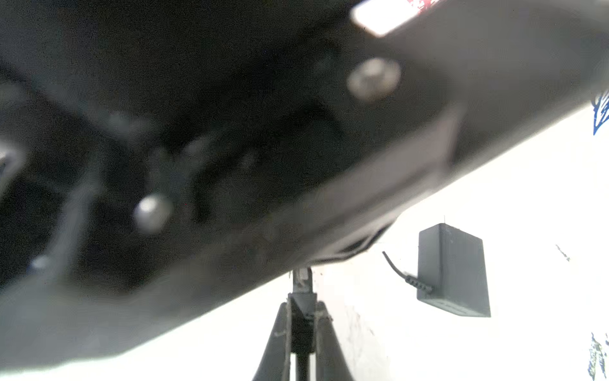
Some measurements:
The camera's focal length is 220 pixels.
### Of the two, the spot at <319, 322> and the spot at <336, 280>, which is closest to the camera? Return JSON.
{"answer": "spot at <319, 322>"}

### How far is the spot at <336, 280> to the spot at <559, 255> in centimetres? Return JSON.
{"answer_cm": 28.3}

### Estimate depth: the spot at <559, 255>. (in centimetres) Return JSON.
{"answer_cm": 24.3}

